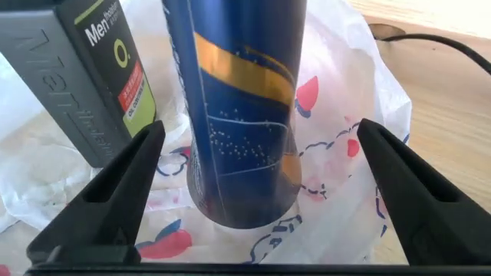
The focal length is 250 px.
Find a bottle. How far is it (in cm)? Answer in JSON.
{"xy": [84, 84], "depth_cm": 12.0}
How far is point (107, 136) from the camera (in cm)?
14.3
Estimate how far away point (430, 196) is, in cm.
7.7
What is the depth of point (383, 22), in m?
0.270
